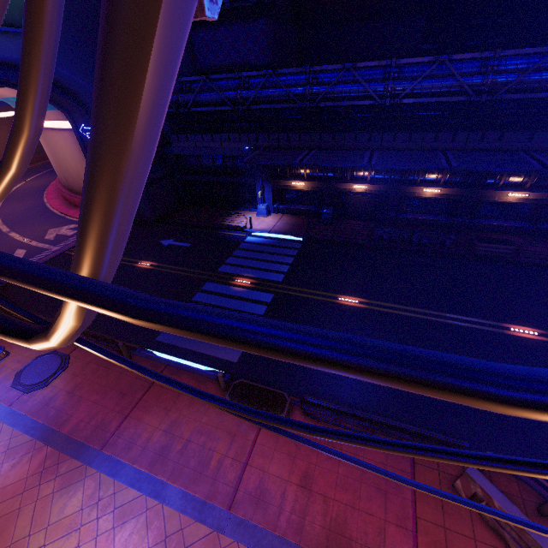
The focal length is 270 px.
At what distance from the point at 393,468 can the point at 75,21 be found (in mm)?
28710

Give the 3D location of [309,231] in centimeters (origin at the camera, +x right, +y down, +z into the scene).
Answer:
(278, -331, 2141)

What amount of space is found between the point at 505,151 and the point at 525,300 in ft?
30.1

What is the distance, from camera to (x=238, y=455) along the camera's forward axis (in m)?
9.11

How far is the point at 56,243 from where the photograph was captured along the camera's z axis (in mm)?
23406

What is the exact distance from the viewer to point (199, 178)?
25.9 meters

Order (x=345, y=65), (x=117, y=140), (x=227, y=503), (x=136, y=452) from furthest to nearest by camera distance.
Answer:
(x=345, y=65)
(x=136, y=452)
(x=227, y=503)
(x=117, y=140)

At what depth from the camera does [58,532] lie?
25.6 ft

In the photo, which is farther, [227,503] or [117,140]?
[227,503]

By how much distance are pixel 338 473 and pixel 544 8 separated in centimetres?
3659

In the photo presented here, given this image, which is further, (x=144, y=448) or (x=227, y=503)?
(x=144, y=448)

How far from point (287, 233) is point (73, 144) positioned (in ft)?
70.5

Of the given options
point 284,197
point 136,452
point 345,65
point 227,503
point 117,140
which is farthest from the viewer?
point 284,197

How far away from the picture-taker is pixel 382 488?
26.8 feet

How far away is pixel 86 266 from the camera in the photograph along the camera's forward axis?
128cm

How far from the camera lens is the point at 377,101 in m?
16.7

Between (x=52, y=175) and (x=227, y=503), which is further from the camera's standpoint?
(x=52, y=175)

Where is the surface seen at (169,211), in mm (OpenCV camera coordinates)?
(-10372, -6223, 27094)

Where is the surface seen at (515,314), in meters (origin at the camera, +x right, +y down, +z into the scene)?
(12.11, 2.04, 13.72)

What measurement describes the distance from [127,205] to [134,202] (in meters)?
0.03

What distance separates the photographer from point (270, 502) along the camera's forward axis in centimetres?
806

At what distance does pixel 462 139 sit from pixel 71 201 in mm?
37115

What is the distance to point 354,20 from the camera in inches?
957
